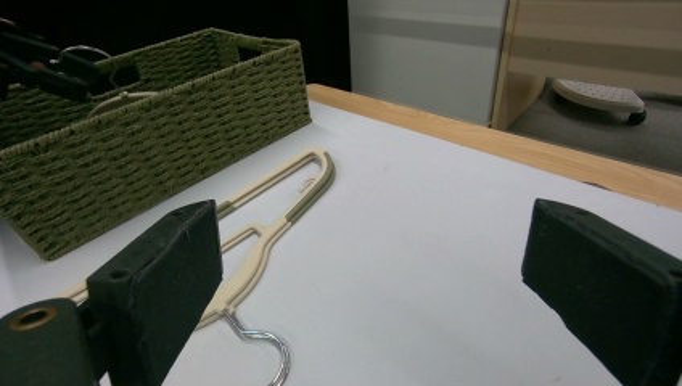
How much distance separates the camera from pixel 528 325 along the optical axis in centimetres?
25.0

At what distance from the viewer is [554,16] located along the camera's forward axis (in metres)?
1.18

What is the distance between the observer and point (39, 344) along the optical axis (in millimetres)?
50

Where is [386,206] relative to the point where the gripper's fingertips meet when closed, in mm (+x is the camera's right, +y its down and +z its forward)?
(40, 8, 259)

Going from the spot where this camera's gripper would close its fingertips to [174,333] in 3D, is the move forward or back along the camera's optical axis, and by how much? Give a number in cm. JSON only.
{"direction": "back", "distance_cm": 4.2}

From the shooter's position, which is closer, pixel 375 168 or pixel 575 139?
pixel 375 168

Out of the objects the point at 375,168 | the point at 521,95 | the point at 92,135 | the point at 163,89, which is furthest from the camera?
the point at 521,95

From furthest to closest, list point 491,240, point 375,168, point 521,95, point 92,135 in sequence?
point 521,95
point 375,168
point 92,135
point 491,240

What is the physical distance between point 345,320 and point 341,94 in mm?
487

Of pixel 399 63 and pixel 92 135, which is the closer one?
pixel 92 135

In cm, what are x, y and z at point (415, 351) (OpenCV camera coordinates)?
(5.3, 11.2, 24.5)

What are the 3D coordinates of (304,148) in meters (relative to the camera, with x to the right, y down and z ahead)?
(-0.049, -0.061, 0.483)

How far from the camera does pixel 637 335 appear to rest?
0.213ft

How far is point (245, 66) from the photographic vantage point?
1.425 feet

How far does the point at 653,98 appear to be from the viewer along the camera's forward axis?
5.482 ft

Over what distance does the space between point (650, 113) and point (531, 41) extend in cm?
80.1

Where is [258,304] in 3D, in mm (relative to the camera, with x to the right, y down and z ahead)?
(-69, 94, 292)

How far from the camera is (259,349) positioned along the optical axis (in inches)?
10.26

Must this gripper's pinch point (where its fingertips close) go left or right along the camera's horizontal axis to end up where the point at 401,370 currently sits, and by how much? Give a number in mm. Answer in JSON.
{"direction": "right", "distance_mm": 33}

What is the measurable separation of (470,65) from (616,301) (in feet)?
5.05

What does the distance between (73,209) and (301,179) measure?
24.1 centimetres

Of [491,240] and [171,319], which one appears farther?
[491,240]

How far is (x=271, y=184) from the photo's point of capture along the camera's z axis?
425 mm

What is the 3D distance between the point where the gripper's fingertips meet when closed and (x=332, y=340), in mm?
181

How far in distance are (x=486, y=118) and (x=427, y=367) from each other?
4.791 ft

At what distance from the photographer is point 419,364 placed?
9.38 inches

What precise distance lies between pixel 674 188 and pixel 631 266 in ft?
1.41
